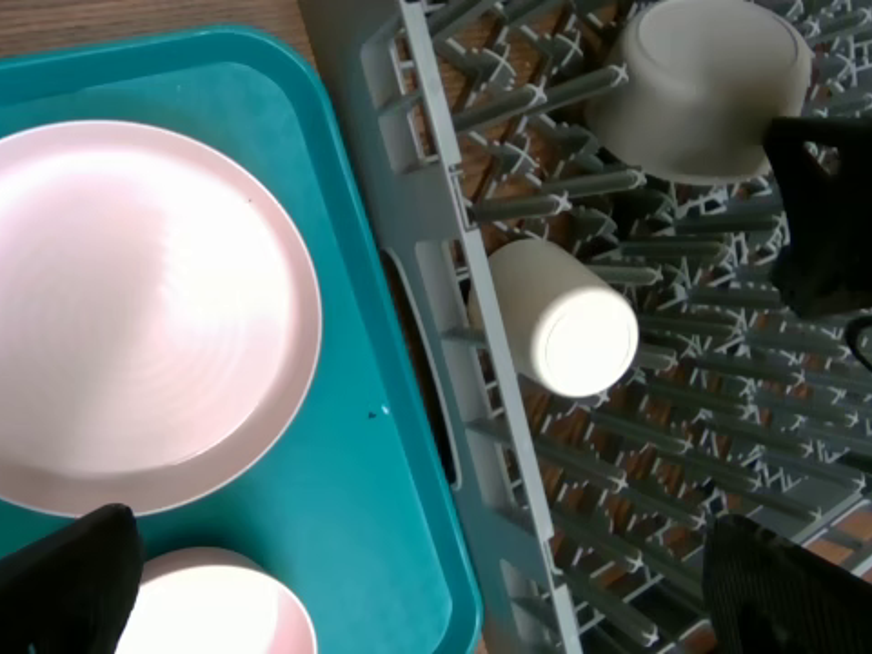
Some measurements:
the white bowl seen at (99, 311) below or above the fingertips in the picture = above
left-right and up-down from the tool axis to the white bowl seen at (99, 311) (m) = left: 0.158 / down: 0.046
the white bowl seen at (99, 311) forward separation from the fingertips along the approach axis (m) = 0.189
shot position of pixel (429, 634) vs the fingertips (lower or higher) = lower
